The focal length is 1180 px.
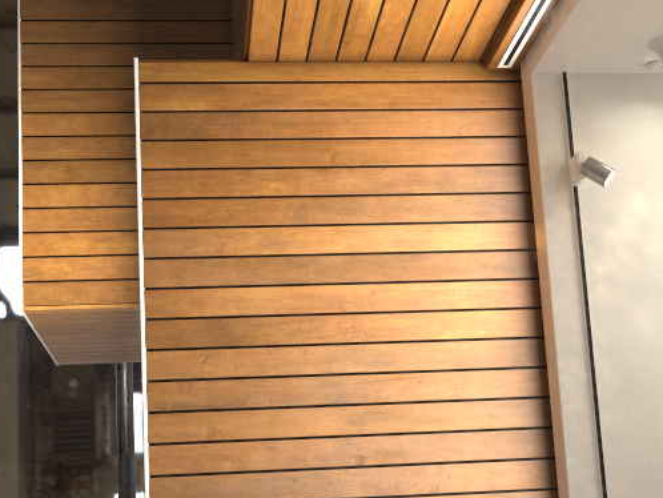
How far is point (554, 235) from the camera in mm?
5139

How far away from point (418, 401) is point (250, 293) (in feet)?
2.83

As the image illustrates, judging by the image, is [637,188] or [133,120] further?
[133,120]

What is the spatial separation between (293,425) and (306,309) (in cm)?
51

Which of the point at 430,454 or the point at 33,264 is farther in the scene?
the point at 33,264

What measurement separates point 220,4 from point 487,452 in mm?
3112

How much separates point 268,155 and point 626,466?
6.76 ft

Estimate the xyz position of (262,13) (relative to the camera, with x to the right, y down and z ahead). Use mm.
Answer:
(-282, -963, 4974)

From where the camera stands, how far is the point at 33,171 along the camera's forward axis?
6383mm

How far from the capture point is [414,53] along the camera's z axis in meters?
5.42

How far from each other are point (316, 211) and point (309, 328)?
0.53 metres

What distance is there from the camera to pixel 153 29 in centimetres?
668

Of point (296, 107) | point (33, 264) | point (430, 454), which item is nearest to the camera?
point (430, 454)

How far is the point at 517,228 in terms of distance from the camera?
5.33m

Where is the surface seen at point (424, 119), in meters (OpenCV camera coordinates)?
(0.42, -0.58, 5.42)

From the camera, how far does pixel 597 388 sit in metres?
4.97

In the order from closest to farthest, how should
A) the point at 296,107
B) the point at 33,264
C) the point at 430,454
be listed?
1. the point at 430,454
2. the point at 296,107
3. the point at 33,264

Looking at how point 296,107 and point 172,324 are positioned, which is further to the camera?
point 296,107

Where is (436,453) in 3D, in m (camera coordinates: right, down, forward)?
(0.45, 0.88, 5.00)

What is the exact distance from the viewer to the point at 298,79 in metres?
5.41

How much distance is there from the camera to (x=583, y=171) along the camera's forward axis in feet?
16.5

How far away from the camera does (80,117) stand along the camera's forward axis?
6490mm

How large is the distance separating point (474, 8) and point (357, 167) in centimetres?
86
